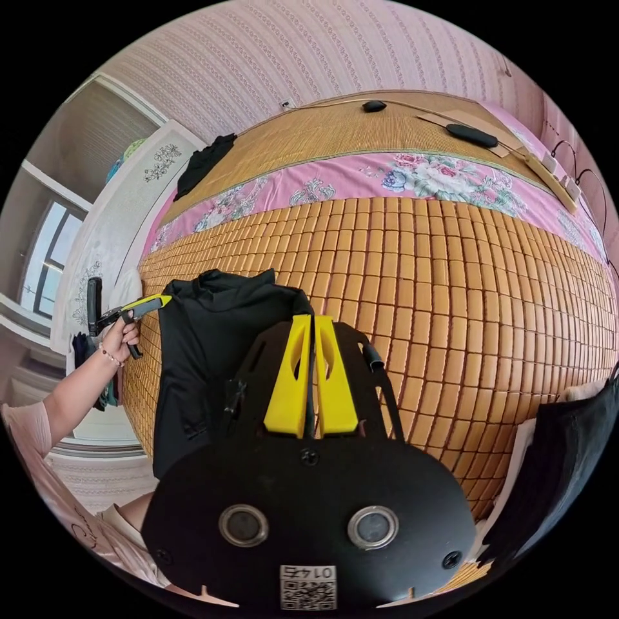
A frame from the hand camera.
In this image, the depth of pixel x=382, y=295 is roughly 25.2 cm.
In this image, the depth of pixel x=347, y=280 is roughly 28.1 cm.
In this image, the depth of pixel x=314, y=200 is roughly 36.0 cm.
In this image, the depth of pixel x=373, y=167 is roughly 32.4 cm.
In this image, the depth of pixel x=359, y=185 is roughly 32.5 cm.
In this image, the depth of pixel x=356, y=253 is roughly 28.7 cm.
